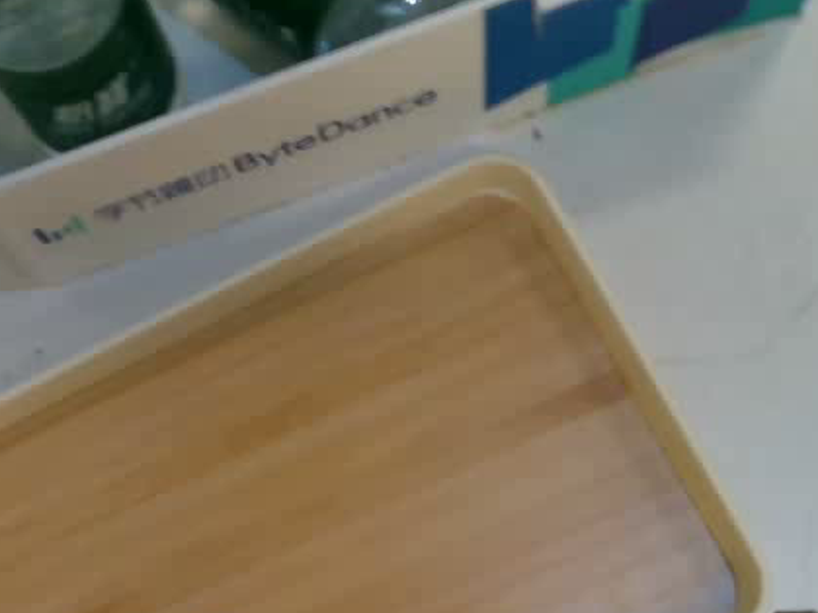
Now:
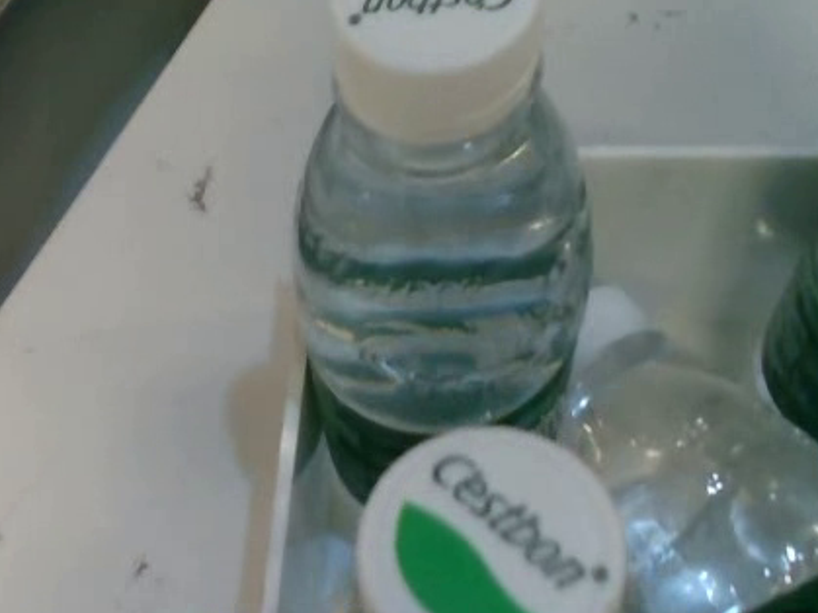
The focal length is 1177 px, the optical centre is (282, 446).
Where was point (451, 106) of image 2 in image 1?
out of view
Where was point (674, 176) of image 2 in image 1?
out of view
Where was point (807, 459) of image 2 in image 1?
out of view
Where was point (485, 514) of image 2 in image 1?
out of view
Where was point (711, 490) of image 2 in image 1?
out of view
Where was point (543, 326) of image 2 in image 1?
out of view
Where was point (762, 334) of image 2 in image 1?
out of view
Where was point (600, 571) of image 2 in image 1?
out of view
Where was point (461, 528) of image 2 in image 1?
out of view
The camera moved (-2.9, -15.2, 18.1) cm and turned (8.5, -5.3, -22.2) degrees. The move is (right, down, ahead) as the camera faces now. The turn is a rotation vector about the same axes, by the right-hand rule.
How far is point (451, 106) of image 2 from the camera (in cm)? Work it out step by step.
In image 1: out of view, so can't triangulate
Depth by eye ~ 17.9 cm
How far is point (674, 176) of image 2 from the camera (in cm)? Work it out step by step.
In image 1: out of view, so can't triangulate
Depth by eye ~ 29.2 cm
